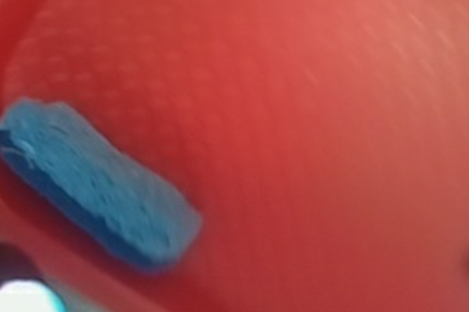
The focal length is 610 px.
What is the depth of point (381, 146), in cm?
20.7
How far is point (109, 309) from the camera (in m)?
0.192
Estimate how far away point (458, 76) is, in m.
0.209
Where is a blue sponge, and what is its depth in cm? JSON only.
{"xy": [141, 218], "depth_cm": 17.9}
